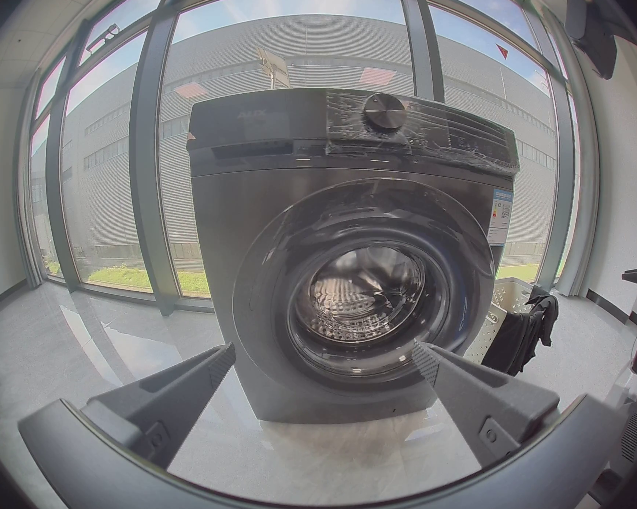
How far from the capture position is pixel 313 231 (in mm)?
255

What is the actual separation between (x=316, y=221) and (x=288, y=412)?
54.9cm

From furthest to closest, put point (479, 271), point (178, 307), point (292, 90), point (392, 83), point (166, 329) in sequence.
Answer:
1. point (178, 307)
2. point (166, 329)
3. point (392, 83)
4. point (479, 271)
5. point (292, 90)

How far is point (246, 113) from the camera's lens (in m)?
0.219

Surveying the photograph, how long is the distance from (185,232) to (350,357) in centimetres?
106.0

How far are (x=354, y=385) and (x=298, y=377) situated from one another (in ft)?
0.430

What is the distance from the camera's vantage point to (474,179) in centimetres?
24.9

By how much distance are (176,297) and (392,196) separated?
1353 mm

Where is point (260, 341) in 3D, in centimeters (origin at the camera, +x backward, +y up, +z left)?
(-31.3, -15.5, 10.2)

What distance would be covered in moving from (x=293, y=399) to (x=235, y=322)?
30.1 centimetres

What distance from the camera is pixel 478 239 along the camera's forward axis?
245 mm

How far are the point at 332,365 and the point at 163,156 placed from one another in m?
1.274

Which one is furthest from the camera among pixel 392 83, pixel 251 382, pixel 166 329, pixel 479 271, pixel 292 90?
pixel 166 329

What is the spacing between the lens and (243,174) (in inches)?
9.85

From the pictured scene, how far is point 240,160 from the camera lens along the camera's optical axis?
24.2 cm

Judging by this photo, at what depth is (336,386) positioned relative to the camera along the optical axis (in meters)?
0.372

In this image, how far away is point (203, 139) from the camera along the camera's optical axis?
0.224 m

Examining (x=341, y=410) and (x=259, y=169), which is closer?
(x=259, y=169)

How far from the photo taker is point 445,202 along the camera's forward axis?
230mm

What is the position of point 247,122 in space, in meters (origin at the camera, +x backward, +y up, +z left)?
(-0.221, 0.184, 0.099)

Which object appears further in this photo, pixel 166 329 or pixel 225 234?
pixel 166 329

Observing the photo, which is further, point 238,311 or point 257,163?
point 238,311

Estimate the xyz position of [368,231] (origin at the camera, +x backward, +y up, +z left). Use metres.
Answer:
(-0.260, 0.032, -0.069)
